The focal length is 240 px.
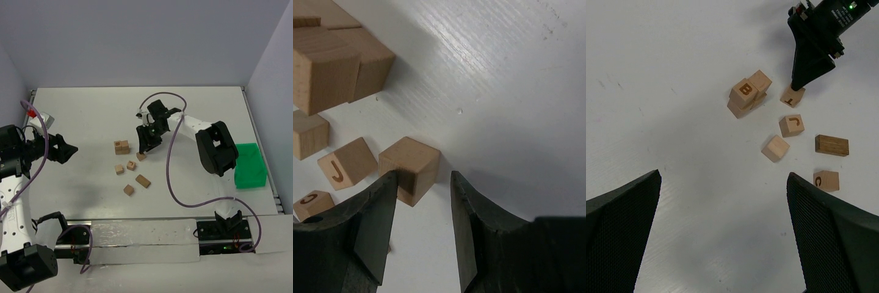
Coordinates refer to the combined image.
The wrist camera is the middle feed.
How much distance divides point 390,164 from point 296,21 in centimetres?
8.8

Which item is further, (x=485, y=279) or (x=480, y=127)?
(x=480, y=127)

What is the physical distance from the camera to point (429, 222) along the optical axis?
0.656ft

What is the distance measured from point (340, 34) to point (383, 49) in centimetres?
2.4

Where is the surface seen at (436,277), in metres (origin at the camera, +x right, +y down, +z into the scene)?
(-0.003, 0.127, 0.231)

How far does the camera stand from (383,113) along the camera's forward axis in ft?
0.560

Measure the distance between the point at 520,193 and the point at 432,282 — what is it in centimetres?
15.3

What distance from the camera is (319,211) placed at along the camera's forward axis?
25.3cm

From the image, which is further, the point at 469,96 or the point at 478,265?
the point at 469,96

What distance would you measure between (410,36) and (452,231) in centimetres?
14.4

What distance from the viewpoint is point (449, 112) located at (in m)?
0.145

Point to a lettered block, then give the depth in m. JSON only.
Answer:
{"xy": [413, 166], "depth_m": 0.143}

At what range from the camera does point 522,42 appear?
0.110 meters

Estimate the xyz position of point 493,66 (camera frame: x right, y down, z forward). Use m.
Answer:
(0.027, -0.040, 0.121)

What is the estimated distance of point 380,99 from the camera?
0.546ft

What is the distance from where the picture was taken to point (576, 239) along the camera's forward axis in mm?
32

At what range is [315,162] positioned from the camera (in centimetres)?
24.8
